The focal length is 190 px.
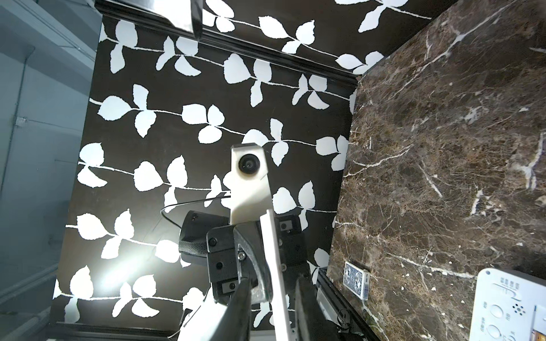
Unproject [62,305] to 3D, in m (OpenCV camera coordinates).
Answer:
(-0.705, 0.412, 0.646)

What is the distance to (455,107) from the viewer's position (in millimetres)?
358

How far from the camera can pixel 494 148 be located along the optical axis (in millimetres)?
291

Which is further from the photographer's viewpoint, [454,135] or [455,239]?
[454,135]

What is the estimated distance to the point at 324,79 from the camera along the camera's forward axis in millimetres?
766

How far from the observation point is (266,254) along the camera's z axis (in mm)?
134

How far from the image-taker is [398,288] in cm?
41.0

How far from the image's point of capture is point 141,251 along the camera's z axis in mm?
677

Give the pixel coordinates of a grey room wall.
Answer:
[35, 133]

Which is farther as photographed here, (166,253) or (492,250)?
(166,253)

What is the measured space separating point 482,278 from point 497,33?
1.198 feet

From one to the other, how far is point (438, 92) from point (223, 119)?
0.616 m

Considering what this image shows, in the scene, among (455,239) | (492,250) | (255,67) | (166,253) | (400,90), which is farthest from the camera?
(255,67)

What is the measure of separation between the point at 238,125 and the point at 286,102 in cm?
20.4

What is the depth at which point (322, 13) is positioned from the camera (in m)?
0.518

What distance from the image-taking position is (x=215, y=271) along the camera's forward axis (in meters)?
0.194

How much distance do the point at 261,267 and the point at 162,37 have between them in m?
0.869

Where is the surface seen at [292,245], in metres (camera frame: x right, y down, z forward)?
(0.024, 0.072, 0.210)
